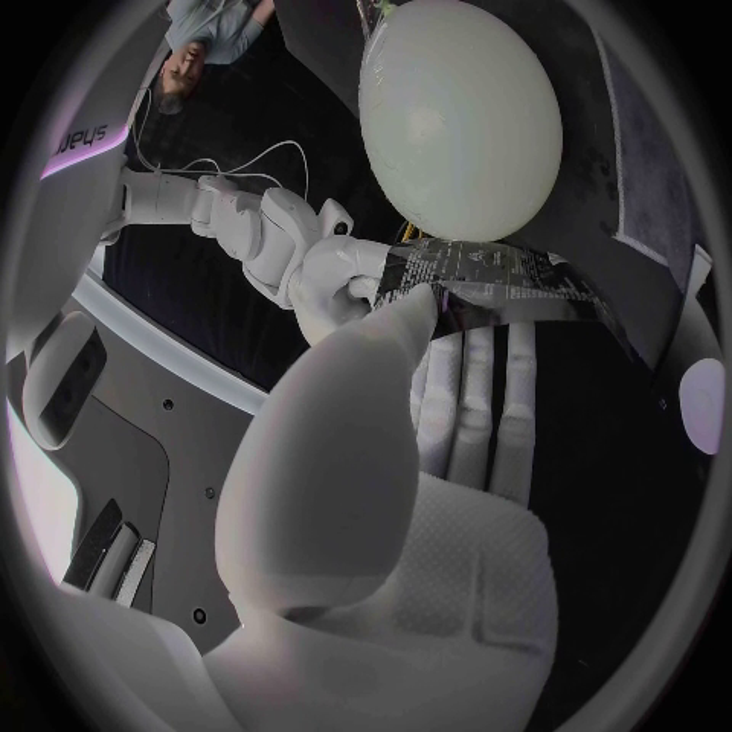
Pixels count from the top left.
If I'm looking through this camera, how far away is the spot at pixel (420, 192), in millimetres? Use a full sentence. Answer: The distance between the lens and the spot at pixel (420, 192) is 113 millimeters.
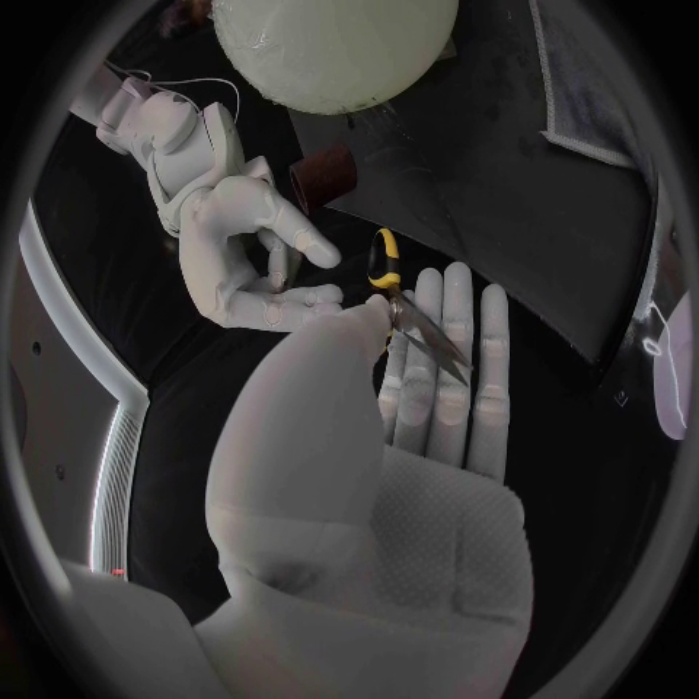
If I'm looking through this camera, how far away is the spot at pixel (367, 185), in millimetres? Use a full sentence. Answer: The distance between the lens and the spot at pixel (367, 185) is 311 millimeters.
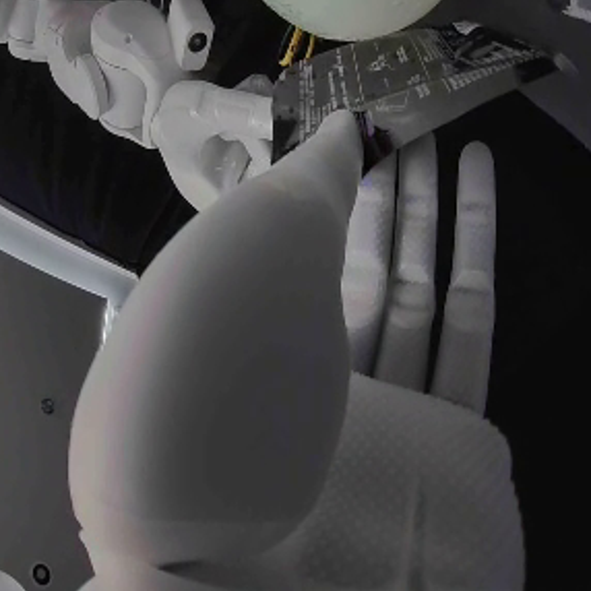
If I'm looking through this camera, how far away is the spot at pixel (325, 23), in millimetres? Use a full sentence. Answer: The distance between the lens and the spot at pixel (325, 23) is 119 millimeters.
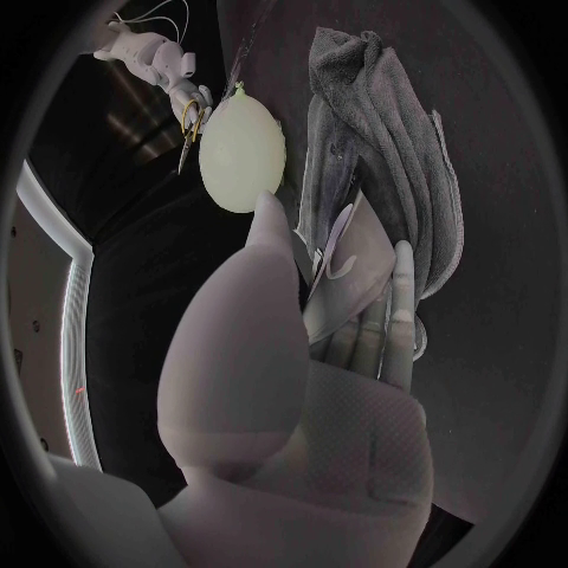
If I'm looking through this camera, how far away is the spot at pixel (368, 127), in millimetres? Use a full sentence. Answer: The distance between the lens and the spot at pixel (368, 127) is 90 millimeters.
